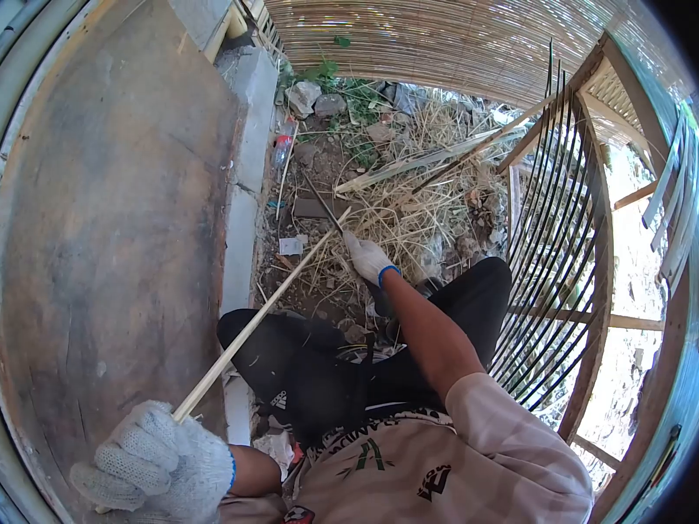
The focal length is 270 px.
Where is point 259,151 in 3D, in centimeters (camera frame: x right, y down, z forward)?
(-31.4, -39.6, 86.4)

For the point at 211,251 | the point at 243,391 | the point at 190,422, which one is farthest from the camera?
the point at 243,391

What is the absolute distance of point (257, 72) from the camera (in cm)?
74.4

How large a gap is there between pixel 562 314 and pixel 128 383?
0.940 metres

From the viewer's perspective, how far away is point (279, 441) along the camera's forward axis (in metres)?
0.836

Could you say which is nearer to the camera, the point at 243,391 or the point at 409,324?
the point at 409,324

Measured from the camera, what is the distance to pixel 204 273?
608 millimetres

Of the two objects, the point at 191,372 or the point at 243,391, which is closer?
the point at 191,372

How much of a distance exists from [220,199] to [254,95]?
40.8 centimetres

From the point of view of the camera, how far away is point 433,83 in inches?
38.86

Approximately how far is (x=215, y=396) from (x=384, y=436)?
492mm

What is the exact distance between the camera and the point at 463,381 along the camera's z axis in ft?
0.917

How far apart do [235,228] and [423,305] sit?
0.592m

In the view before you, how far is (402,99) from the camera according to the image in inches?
39.40

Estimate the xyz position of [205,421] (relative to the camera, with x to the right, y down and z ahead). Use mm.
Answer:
(-363, 423, 537)

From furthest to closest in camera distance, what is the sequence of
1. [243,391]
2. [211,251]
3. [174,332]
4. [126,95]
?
[243,391] → [211,251] → [174,332] → [126,95]

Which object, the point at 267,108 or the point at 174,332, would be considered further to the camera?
the point at 267,108

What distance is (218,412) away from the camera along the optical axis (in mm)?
606

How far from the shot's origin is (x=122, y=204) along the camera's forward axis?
33.0 cm

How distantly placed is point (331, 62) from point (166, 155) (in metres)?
0.773

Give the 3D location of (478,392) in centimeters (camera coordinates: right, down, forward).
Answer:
(14.9, 14.6, 25.4)

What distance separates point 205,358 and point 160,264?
28.5 cm

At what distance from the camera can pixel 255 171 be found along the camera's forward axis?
33.23 inches
